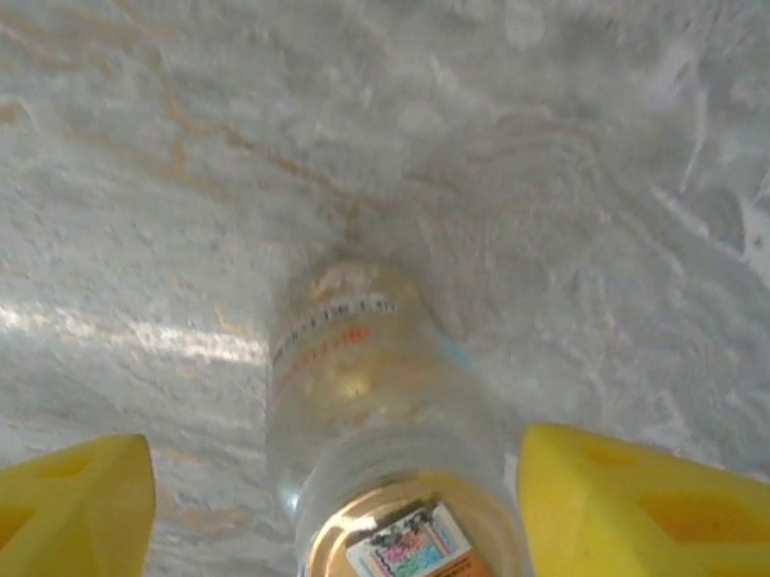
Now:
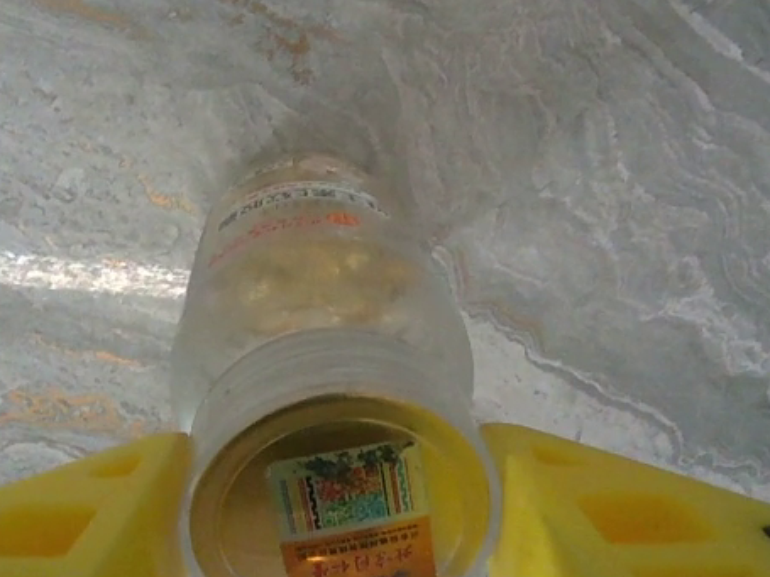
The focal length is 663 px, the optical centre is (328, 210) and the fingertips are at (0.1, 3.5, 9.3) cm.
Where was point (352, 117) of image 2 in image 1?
[391, 268]
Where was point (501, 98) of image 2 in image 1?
[513, 260]
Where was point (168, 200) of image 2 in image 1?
[236, 327]
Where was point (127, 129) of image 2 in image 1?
[209, 270]
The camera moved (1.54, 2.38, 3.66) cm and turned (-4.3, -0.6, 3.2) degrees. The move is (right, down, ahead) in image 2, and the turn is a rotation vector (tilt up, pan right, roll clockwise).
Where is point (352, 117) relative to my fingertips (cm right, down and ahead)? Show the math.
Match in image 1: (391, 268)
Lens distortion: small
Corrected for the turn = (391, 268) rotated by (4.3, 0.6, -3.2) degrees = (400, 214)
Disparity in y = 214 - 117 = 97 px
Pixels from centre = 214 - 210 = 4 px
Depth = (focal length × move down - pixels from centre × move ahead) / disparity = (663 × 2.38 - 4 × 3.66) / 97 = (1577.94 - 14.64) / 97 = 1563.3 / 97 = 16.1 cm
Right of the camera = (x - centre x) × depth / focal length = (352 - 328) × 16.1 / 663 = 0.6 cm
Down from the camera = (y - centre y) × depth / focal length = (117 - 210) × 16.1 / 663 = -2.3 cm
From the fingertips = (right, down, depth) - fingertips = (0.6, -2.3, 16.1) - (0.1, 3.5, 9.3) = (0.5, -5.8, 6.8) cm
Between the fingers? no
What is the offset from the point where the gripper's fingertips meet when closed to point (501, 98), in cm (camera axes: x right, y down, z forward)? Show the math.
Match in image 1: (513, 260)
Lens distortion: small
Corrected for the turn = (513, 260) rotated by (4.3, 0.6, -3.2) degrees = (521, 200)
Disparity in y = 200 - 98 = 102 px
Pixels from centre = 200 - 210 = -10 px
Depth = (focal length × move down - pixels from centre × move ahead) / disparity = (663 × 2.38 - (-10) × 3.66) / 102 = (1577.94 - (-36.6)) / 102 = 1614.54 / 102 = 15.8 cm
Right of the camera = (x - centre x) × depth / focal length = (501 - 328) × 15.8 / 663 = 4.1 cm
Down from the camera = (y - centre y) × depth / focal length = (98 - 210) × 15.8 / 663 = -2.7 cm
From the fingertips = (right, down, depth) - fingertips = (4.1, -2.7, 15.8) - (0.1, 3.5, 9.3) = (4.0, -6.2, 6.5) cm
Between the fingers? no
